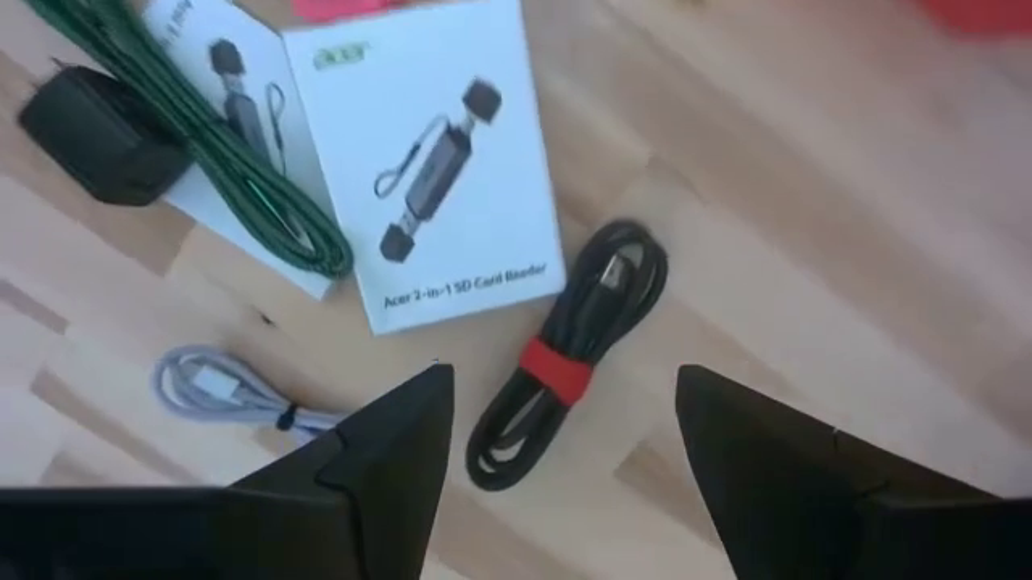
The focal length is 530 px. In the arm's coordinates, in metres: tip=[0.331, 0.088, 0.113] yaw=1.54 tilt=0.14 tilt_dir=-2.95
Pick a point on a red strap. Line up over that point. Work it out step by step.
Red strap: pixel (565, 372)
Spot straight below the gripper: (551, 279)
Offset right in the picture ≈ 0.006 m
Offset up in the picture ≈ -0.038 m
Picture right, in the arm's axes = (cos(yaw), sin(yaw)) = (cos(1.54), sin(1.54)) = (0.031, 1.000)
Picture up, in the arm's axes = (-sin(yaw), cos(yaw)) = (-1.000, 0.031)
Move = offset right × picture right + offset up × picture up = 0.006 × (0.031, 1.000) + (-0.038) × (-1.000, 0.031) = (0.038, 0.005) m
New position = tip + move = (0.331, 0.088) + (0.038, 0.005) = (0.369, 0.093) m
Length of the move = √(0.038² + 0.005²) = 0.038 m
Already lined up (within 0.02 m)? 0.038 ≥ 0.02, so no
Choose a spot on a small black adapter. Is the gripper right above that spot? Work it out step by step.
Small black adapter: pixel (94, 126)
Spot straight below the gripper: (551, 279)
Offset right in the picture ≈ -0.161 m
Offset up in the picture ≈ 0.058 m
Picture right, in the arm's axes = (cos(yaw), sin(yaw)) = (cos(1.54), sin(1.54)) = (0.031, 1.000)
Picture up, in the arm's axes = (-sin(yaw), cos(yaw)) = (-1.000, 0.031)
Move = offset right × picture right + offset up × picture up = -0.161 × (0.031, 1.000) + 0.058 × (-1.000, 0.031) = (-0.063, -0.159) m
New position = tip + move = (0.331, 0.088) + (-0.063, -0.159) = (0.268, -0.071) m
Length of the move = √((-0.063)² + (-0.159)²) = 0.171 m
Lined up (within 0.02 m)? 0.171 ≥ 0.02, so no
